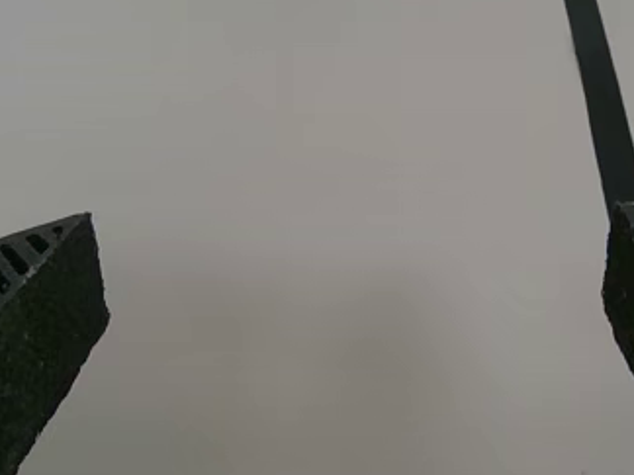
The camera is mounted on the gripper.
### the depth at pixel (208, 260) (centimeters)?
The camera is 34.4 cm from pixel (208, 260).

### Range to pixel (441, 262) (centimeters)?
Its depth is about 33.2 cm.

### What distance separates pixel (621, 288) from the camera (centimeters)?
Roughly 11.2 cm.

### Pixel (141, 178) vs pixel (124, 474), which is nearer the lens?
Closer: pixel (124, 474)

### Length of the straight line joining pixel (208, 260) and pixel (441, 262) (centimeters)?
roughly 10.2 cm

